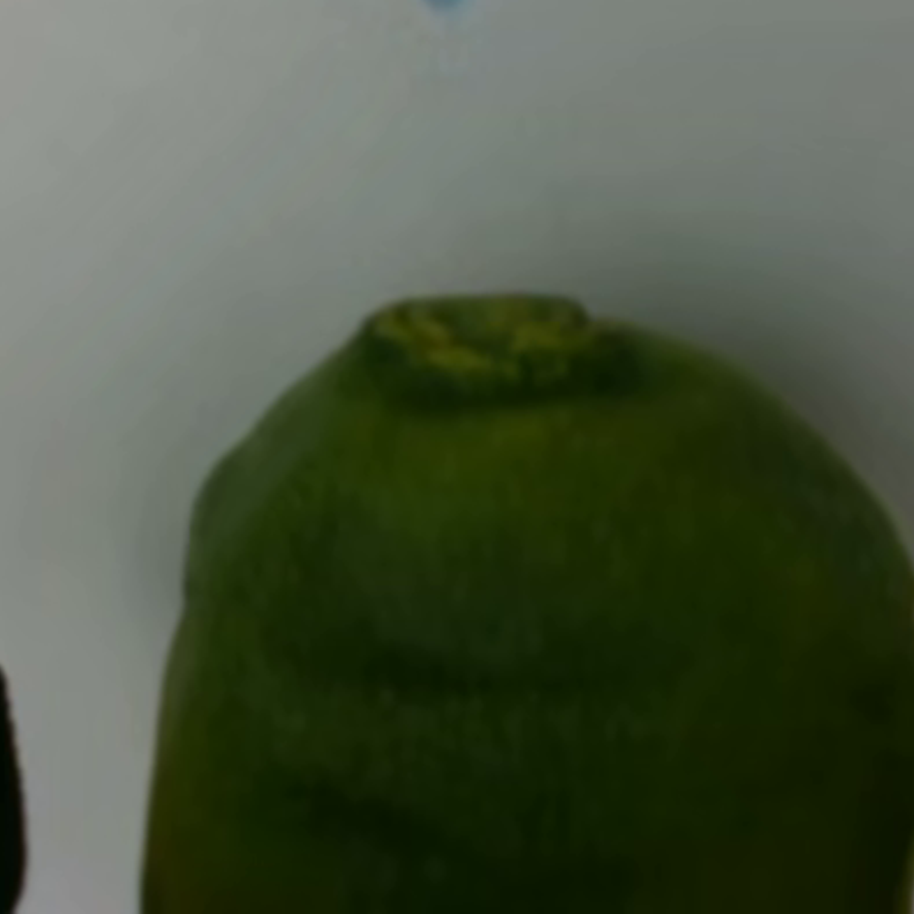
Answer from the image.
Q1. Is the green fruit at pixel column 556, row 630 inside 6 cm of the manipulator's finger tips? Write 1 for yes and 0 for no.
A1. 1

